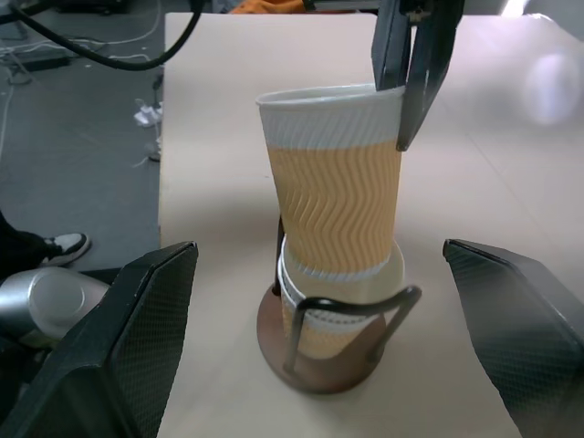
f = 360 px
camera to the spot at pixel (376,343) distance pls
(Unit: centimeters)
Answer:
It's roughly 28.0 centimeters from the lens.
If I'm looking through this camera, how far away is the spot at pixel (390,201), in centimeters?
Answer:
I'd say 16.9 centimeters.
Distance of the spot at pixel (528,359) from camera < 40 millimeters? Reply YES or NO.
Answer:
NO.
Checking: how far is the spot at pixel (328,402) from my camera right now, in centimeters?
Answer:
Somewhere near 26.0 centimeters.
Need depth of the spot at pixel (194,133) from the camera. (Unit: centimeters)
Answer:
Roughly 43.7 centimeters from the viewpoint.
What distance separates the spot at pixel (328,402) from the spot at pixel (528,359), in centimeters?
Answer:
approx 22.0 centimeters
